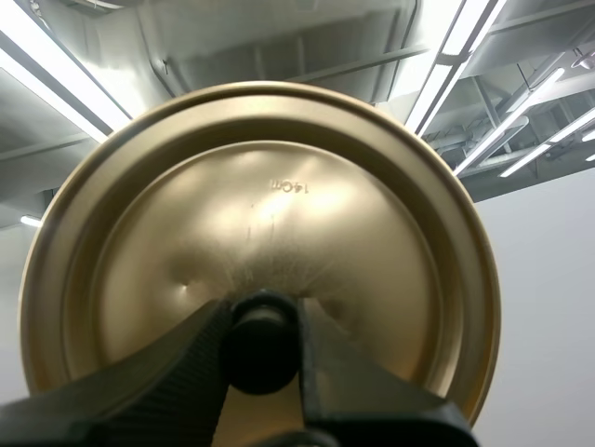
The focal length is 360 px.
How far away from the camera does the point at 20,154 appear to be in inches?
88.75

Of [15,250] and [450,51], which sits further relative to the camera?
[15,250]

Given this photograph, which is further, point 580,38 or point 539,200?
point 580,38

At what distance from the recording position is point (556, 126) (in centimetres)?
404.0

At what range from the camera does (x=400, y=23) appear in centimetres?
194.6

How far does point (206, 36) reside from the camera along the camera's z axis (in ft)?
5.864

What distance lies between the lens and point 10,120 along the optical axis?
199.6 centimetres

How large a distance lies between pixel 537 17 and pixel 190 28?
190.1 cm

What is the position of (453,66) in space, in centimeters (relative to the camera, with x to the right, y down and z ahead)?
(84.1, -88.1, 202.6)

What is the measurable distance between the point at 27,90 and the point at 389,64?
2.010m

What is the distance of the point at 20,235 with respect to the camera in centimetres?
341.8

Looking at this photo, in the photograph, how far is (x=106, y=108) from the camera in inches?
70.96

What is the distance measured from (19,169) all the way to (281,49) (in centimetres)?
190.9

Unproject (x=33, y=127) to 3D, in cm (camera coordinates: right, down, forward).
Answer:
(-156.9, -55.5, 207.8)

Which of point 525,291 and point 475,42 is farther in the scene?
point 475,42

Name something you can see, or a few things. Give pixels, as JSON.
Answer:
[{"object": "lid", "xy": [280, 186]}]

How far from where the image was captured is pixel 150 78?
193.8cm

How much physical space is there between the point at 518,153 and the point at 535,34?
239.6 cm
